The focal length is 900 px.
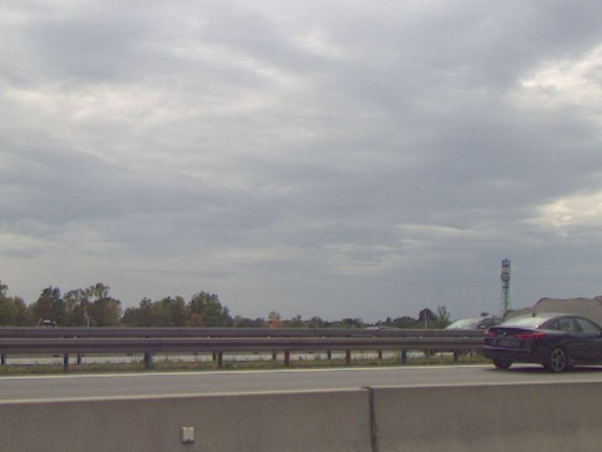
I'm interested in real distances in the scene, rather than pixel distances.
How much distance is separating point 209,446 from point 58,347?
13.1 metres

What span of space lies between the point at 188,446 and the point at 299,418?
1.02m

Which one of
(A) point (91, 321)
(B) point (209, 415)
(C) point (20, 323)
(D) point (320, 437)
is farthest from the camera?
(A) point (91, 321)

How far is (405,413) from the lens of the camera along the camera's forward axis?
774 centimetres

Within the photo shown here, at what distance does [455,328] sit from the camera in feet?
70.4

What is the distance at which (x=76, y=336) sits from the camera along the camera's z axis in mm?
18739

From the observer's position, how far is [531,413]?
8.65 metres

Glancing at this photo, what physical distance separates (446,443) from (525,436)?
98cm

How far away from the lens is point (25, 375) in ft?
51.2

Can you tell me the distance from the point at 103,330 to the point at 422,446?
16.1 m

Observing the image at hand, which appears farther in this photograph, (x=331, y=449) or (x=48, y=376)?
(x=48, y=376)

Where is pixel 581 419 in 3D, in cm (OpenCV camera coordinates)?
(269, 182, 912)

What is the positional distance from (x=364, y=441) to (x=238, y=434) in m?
1.21

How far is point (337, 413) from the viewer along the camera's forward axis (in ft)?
23.6

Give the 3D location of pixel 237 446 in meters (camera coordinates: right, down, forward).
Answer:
(-0.48, 1.58, 6.62)

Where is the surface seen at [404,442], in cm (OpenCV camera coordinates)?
(85, 175, 765)

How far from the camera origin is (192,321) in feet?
68.4

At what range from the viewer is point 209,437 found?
652 centimetres

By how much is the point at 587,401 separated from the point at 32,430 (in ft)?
18.8

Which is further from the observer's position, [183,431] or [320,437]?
[320,437]

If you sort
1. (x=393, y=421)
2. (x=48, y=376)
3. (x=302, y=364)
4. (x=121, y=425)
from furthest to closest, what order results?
(x=302, y=364) > (x=48, y=376) > (x=393, y=421) > (x=121, y=425)

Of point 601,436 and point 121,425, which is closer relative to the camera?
point 121,425

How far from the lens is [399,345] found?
25001 millimetres
